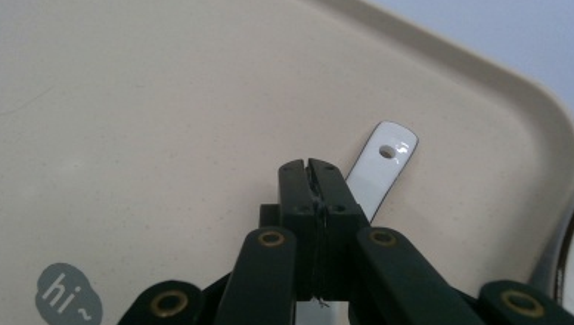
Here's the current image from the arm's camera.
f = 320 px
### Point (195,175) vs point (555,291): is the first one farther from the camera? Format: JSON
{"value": true}

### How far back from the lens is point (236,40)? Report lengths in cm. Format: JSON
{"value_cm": 16.7}

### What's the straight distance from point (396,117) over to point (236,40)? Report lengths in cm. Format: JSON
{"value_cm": 8.9}

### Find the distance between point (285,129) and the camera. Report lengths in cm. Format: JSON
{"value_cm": 14.2}

